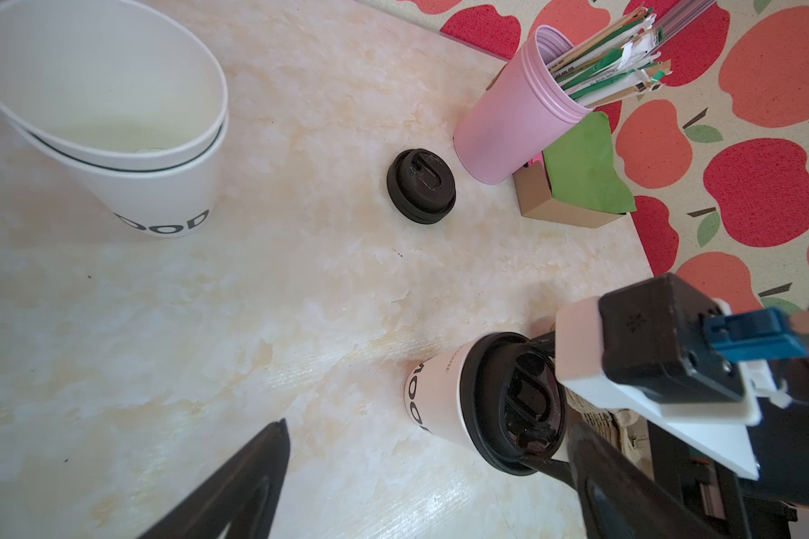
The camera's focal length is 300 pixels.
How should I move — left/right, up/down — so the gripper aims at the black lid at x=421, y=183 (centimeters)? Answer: Shift 0.8 cm left and 0.5 cm up.
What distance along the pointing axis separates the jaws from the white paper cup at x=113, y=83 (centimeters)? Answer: 15.1 cm forward.
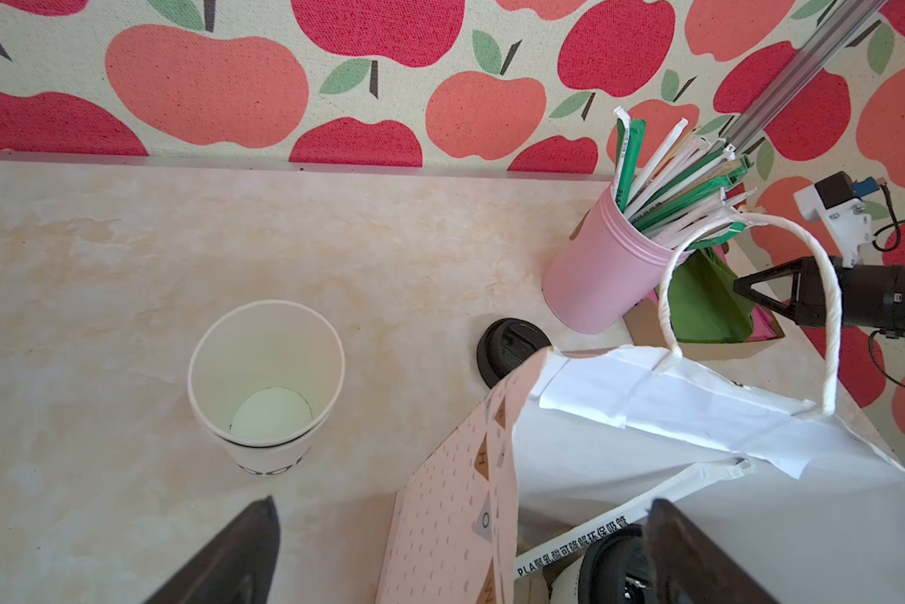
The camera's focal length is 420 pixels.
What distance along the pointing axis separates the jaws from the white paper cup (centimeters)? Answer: 20.2 cm forward.
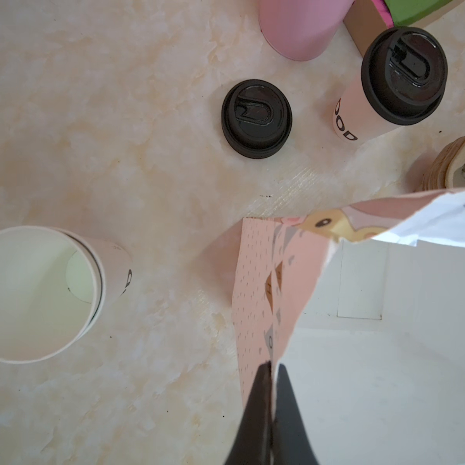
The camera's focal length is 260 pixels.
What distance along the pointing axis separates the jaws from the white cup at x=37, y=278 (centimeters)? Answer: 13.2 cm forward.
